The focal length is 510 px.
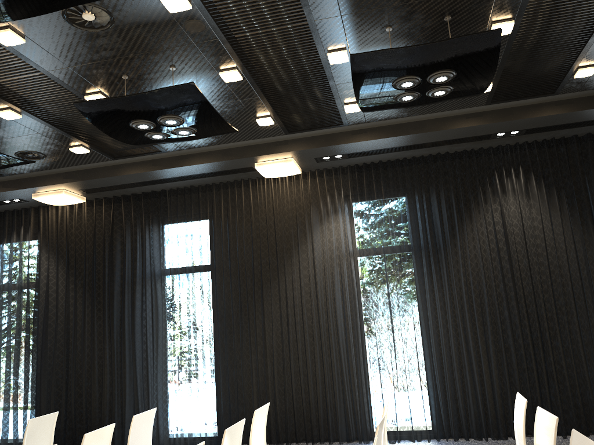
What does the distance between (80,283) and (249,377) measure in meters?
2.84

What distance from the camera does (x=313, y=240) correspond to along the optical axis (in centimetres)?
666

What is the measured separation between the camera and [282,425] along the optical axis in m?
6.41

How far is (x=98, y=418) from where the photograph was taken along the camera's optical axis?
692cm

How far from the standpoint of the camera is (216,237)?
6998 millimetres

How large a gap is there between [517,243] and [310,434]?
347 centimetres

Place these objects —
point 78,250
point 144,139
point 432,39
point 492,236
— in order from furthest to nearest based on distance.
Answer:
point 78,250 → point 492,236 → point 144,139 → point 432,39

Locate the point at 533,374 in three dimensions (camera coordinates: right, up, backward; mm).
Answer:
(2694, -1729, -5863)

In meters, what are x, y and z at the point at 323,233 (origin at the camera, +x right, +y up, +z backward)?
(0.35, -0.14, -6.67)

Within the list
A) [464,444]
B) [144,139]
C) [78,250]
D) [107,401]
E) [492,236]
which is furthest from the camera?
[78,250]

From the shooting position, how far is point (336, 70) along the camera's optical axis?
4.61m

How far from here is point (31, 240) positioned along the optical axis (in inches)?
299

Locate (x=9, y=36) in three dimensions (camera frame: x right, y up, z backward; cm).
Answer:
(-204, 132, -365)

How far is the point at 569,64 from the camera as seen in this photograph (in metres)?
4.86

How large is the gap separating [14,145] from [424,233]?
193 inches

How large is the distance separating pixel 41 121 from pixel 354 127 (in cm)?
335

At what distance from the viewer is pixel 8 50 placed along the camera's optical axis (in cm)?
405

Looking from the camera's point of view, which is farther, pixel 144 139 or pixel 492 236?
pixel 492 236

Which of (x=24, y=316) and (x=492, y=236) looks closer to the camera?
(x=492, y=236)

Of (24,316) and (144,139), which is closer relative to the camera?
(144,139)

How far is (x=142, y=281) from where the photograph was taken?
23.7 feet

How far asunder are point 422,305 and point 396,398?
1.14 metres

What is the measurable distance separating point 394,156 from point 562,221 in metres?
2.15
